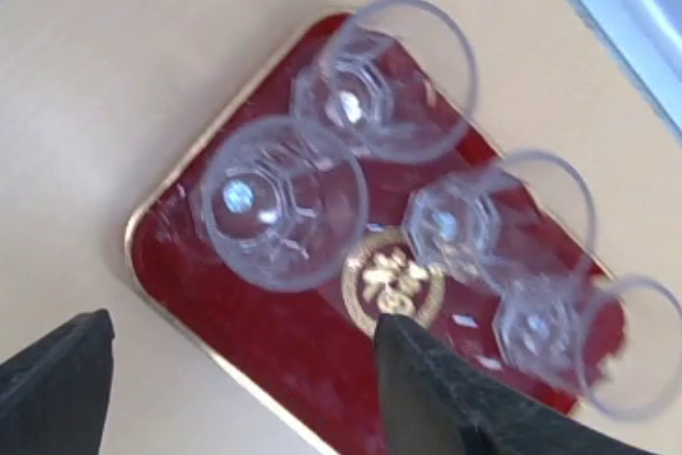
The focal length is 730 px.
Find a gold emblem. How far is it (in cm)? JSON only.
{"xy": [384, 280], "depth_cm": 36.2}
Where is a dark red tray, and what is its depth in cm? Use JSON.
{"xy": [300, 345], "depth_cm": 35.0}
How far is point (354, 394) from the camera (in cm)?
35.9
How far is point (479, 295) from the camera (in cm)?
37.7
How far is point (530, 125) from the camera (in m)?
0.389
